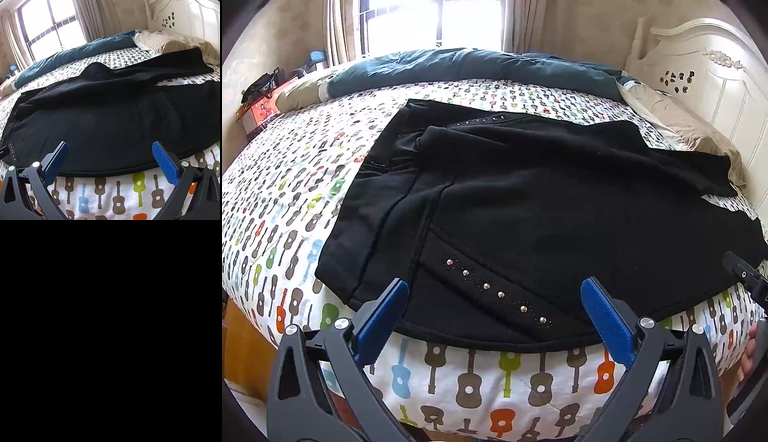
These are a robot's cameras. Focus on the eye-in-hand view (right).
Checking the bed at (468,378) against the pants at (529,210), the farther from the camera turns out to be the pants.
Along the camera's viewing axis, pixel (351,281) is 5.0 in out.
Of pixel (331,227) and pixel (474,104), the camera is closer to pixel (331,227).
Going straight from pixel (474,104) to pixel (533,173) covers 11.9 in.
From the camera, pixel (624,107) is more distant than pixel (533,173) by 14.5 in.
